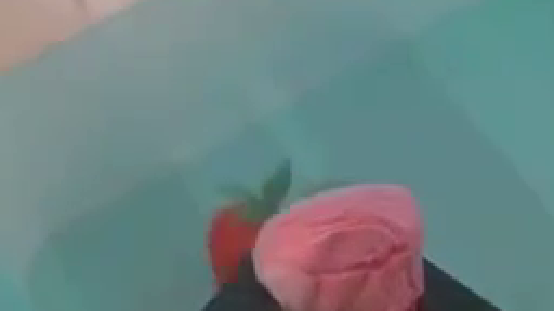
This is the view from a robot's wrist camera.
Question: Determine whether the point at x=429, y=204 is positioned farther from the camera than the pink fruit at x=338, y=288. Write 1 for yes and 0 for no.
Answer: 1

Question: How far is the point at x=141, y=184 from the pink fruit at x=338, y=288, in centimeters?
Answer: approximately 16.3 cm

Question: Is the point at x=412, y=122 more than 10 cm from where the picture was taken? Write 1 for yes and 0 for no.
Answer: 1

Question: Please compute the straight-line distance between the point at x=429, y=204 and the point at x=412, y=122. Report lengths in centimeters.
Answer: approximately 3.2 cm

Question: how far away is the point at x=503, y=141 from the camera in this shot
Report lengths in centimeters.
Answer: approximately 23.6 cm

